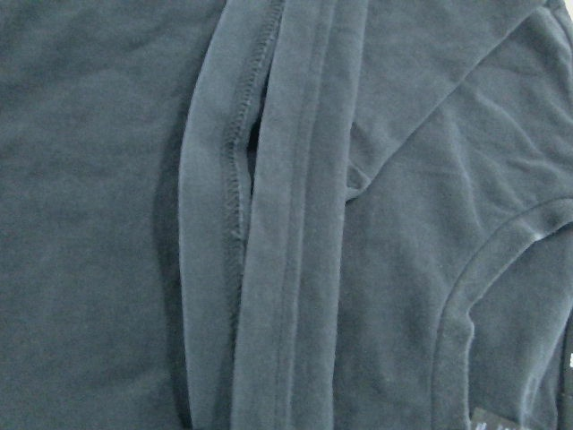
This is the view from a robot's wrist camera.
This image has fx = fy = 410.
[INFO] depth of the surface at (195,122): 16.2 centimetres
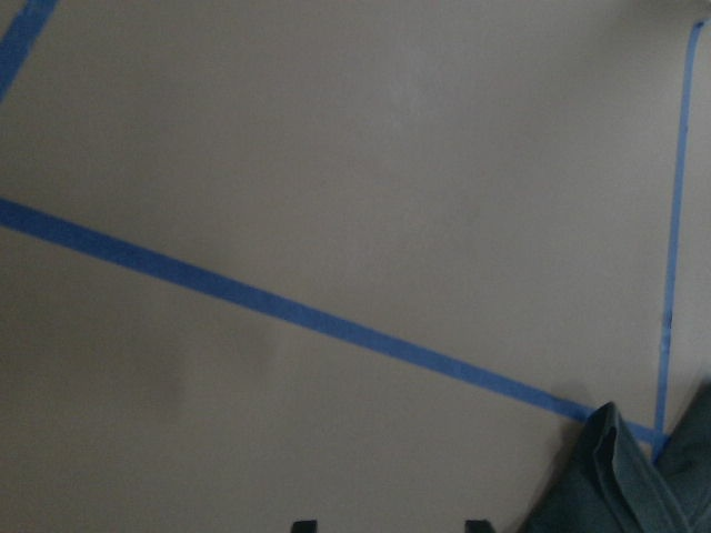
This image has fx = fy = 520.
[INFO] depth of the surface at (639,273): 35.4 centimetres
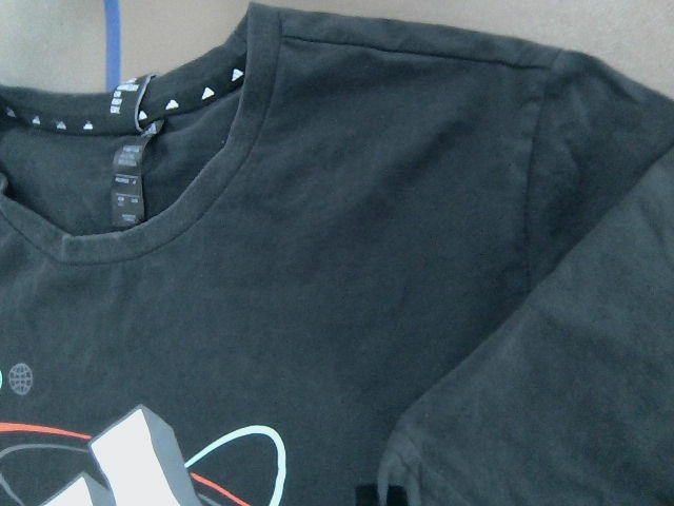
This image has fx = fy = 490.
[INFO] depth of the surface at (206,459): 23.4 centimetres
